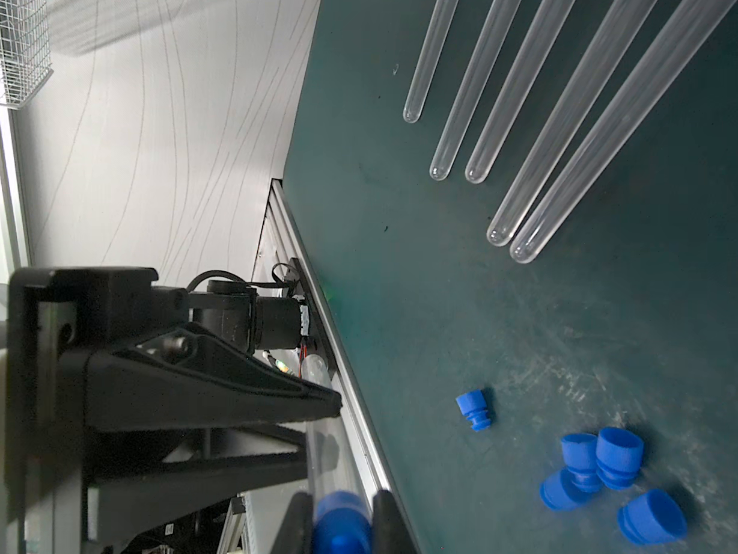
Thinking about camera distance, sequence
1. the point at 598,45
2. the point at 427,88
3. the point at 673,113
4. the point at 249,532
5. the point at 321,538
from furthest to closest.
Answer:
1. the point at 249,532
2. the point at 427,88
3. the point at 598,45
4. the point at 673,113
5. the point at 321,538

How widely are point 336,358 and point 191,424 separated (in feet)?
1.013

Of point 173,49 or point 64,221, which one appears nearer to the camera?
point 173,49

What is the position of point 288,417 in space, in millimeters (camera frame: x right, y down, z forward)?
(-28, 45, 136)

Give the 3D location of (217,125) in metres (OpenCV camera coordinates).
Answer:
(-0.238, -0.221, 0.620)

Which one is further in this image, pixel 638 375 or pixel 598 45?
pixel 598 45

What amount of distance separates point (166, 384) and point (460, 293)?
0.656 ft

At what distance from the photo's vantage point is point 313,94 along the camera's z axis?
1.849ft

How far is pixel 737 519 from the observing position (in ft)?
0.491

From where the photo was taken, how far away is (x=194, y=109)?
1.956 feet

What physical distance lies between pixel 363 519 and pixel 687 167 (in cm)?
17.8

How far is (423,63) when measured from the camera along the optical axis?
0.328 metres

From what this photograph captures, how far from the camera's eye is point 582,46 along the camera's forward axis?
215mm

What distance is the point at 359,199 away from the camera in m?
0.416

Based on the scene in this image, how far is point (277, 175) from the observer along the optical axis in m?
0.704

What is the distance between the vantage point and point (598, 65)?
8.10 inches

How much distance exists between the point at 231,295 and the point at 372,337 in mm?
182
